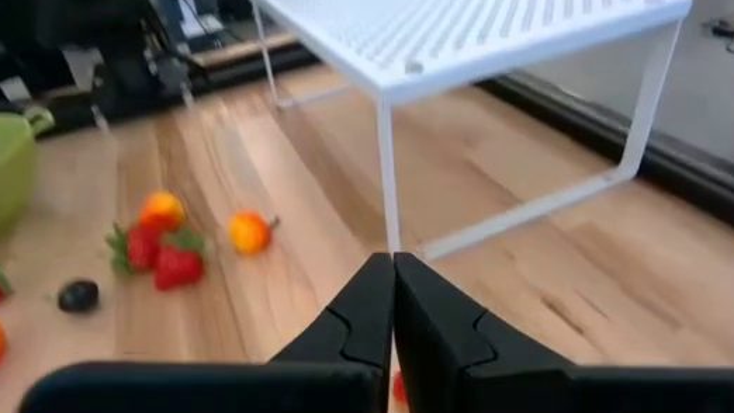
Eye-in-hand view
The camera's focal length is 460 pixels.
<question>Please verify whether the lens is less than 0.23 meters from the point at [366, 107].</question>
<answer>no</answer>
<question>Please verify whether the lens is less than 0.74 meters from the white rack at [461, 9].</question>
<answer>yes</answer>
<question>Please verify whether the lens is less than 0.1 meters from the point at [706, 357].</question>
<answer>no</answer>
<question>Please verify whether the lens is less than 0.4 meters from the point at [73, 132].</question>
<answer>no</answer>
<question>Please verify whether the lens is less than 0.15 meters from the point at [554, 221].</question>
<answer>no</answer>
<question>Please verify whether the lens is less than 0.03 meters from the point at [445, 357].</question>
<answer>no</answer>
